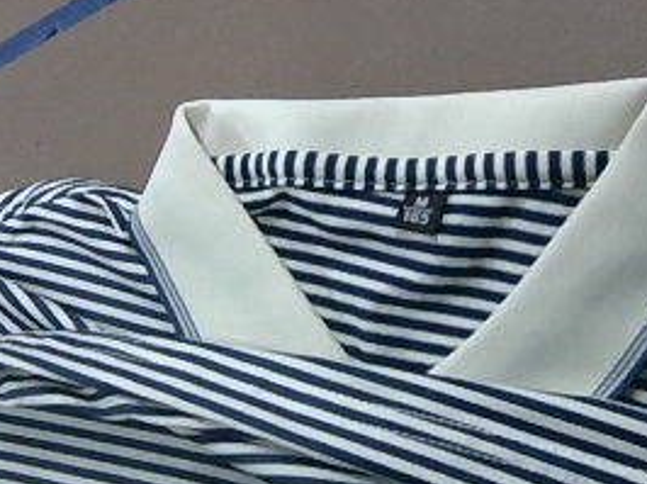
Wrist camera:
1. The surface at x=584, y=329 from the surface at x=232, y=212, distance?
0.119m
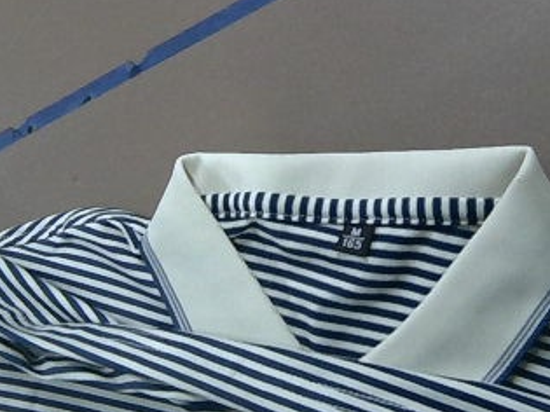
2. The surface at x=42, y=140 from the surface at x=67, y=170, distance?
0.025m
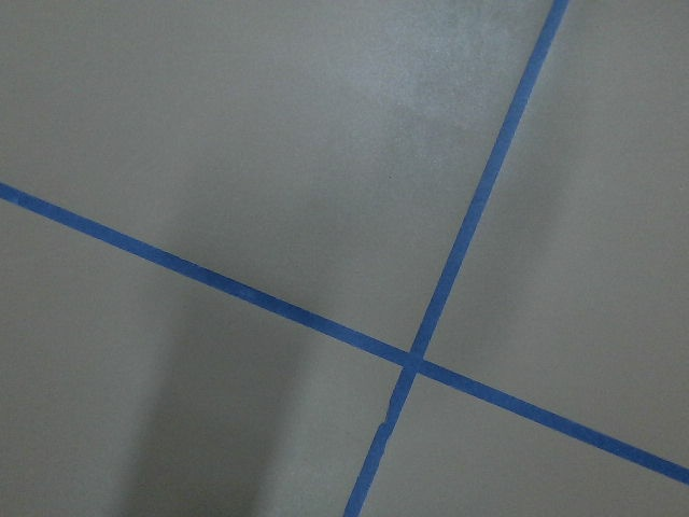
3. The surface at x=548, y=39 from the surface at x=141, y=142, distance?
0.292m
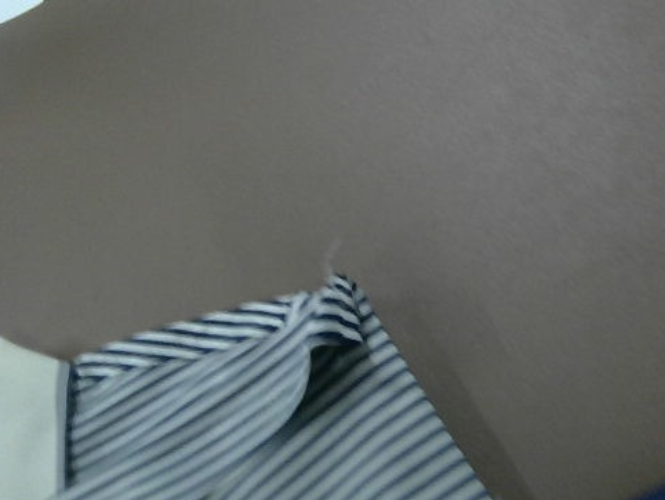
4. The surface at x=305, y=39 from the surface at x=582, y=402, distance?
0.209m
